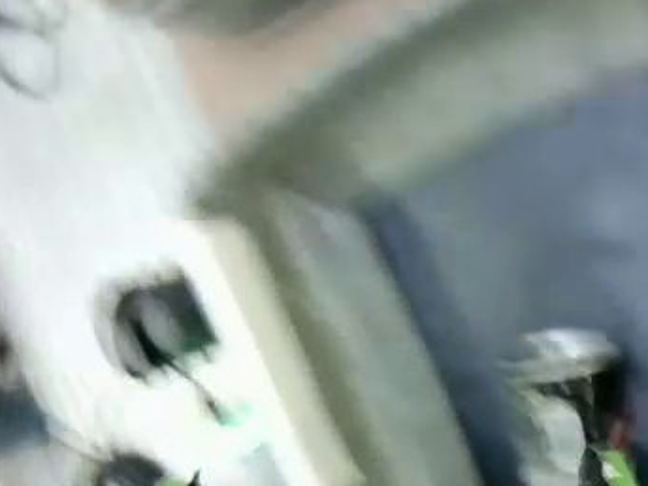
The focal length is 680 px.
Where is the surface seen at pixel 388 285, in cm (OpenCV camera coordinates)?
(3.4, 2.2, 35.8)

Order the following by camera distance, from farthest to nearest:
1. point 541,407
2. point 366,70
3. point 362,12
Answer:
point 362,12 > point 541,407 > point 366,70

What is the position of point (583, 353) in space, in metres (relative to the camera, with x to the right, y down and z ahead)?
(0.120, 0.050, 0.298)

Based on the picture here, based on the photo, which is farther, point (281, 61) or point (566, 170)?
point (281, 61)

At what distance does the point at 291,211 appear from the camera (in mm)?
329

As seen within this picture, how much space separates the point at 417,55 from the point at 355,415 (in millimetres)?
169

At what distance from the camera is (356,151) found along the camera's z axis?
12.98 inches

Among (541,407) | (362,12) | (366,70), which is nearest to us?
(366,70)

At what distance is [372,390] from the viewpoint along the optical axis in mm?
336

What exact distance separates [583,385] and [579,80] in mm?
139

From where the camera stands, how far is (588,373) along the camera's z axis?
11.46 inches

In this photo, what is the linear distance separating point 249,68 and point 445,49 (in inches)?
6.55

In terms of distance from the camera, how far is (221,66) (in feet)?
1.343

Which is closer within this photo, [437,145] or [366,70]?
[366,70]

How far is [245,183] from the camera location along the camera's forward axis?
1.005 ft

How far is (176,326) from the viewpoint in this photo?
43.9 cm

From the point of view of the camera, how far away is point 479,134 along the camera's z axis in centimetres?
31.9

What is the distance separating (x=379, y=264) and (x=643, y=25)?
0.586 feet

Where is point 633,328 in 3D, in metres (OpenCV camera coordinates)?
(0.145, 0.038, 0.295)

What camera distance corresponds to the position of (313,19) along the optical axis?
1.222 ft

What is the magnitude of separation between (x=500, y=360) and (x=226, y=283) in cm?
14.5

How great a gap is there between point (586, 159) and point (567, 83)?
0.037 metres
